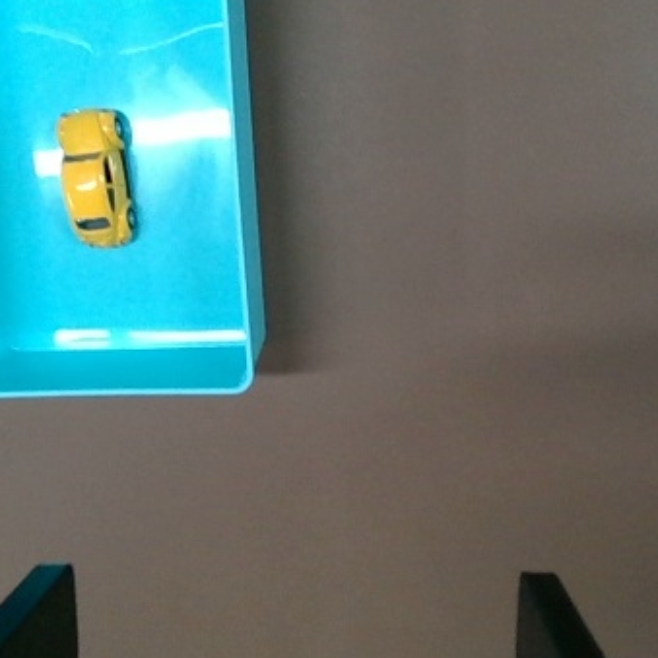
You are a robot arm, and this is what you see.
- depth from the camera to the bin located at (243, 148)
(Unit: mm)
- Roughly 526 millimetres
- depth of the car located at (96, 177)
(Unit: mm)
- Roughly 559 millimetres
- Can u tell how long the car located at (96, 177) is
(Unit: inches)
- Roughly 4.0 inches
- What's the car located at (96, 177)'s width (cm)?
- Roughly 4.8 centimetres
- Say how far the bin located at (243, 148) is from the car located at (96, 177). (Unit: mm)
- Roughly 120 millimetres
